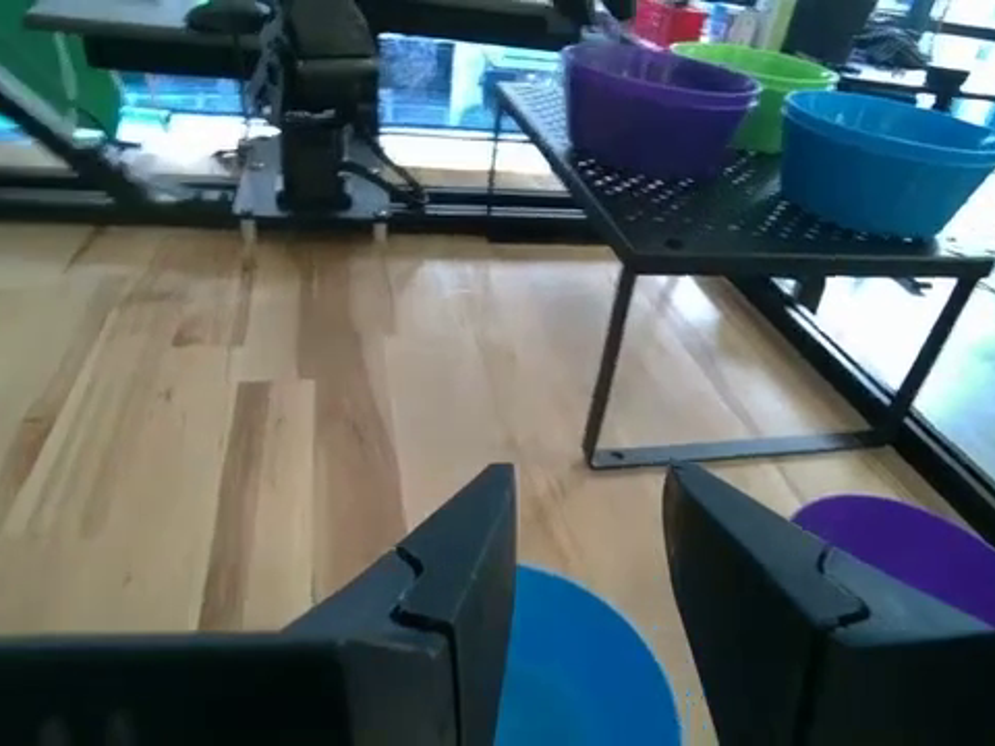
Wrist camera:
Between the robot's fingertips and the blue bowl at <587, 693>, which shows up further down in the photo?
The blue bowl at <587, 693> is further down in the photo.
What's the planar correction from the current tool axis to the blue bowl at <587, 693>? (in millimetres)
The alignment correction needed for the blue bowl at <587, 693> in the gripper's own frame is 10 mm right and 146 mm down.
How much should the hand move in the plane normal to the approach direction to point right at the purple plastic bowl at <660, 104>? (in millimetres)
The sideways and vertical offset from the gripper's axis to the purple plastic bowl at <660, 104> is 58 mm right and 66 mm up.
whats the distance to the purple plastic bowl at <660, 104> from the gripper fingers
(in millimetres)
The Euclidean distance from the gripper fingertips to the purple plastic bowl at <660, 104> is 309 mm.
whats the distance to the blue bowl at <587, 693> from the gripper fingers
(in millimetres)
The Euclidean distance from the gripper fingertips to the blue bowl at <587, 693> is 178 mm.
